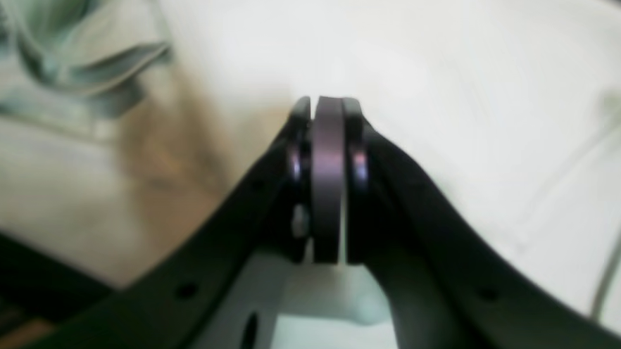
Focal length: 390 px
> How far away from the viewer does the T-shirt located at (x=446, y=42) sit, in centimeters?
Somewhere near 17.2 centimeters.
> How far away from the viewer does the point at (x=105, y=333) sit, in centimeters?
Somewhere near 5.3 centimeters.
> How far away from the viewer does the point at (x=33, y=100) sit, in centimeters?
Somewhere near 19.2 centimeters.
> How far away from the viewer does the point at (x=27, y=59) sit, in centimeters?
Somewhere near 18.0 centimeters.
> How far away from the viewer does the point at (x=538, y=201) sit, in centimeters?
Somewhere near 17.4 centimeters.
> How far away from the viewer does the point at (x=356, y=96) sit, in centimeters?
Somewhere near 17.7 centimeters.
